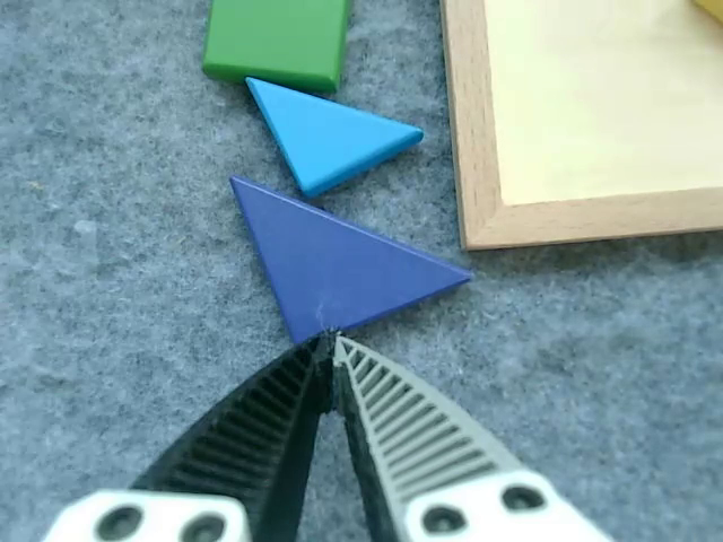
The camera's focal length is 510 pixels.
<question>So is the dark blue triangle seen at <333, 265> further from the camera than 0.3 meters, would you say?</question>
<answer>No</answer>
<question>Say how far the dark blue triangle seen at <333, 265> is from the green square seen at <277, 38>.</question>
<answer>Estimated: 0.059 meters.</answer>
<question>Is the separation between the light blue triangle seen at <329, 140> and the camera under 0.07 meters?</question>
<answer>No</answer>
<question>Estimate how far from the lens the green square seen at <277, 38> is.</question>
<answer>Roughly 0.129 meters.</answer>
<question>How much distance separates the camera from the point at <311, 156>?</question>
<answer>Roughly 0.127 meters.</answer>
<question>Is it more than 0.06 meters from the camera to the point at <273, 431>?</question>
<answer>Yes</answer>
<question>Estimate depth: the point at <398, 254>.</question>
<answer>Roughly 0.123 meters.</answer>
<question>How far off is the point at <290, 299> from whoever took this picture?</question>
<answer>0.124 meters.</answer>
